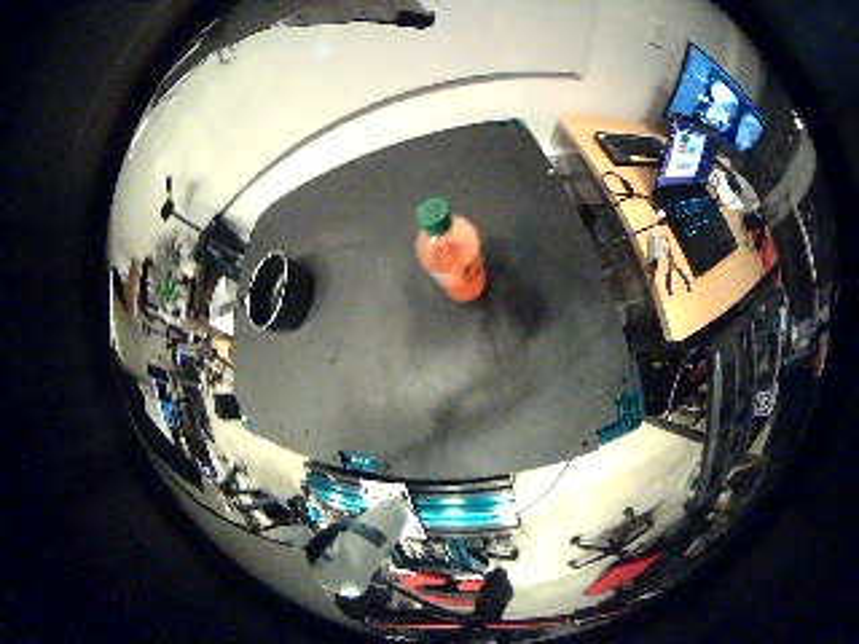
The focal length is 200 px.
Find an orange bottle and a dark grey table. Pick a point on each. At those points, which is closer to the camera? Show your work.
Orange bottle: at (452, 253), depth ≈ 20.7 cm
Dark grey table: at (403, 363), depth ≈ 34.5 cm
Depths: 20.7 < 34.5
Answer: orange bottle
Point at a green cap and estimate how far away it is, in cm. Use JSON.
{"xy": [433, 210], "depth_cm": 17.6}
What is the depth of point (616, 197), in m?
0.422
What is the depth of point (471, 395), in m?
0.311
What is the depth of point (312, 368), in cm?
35.9
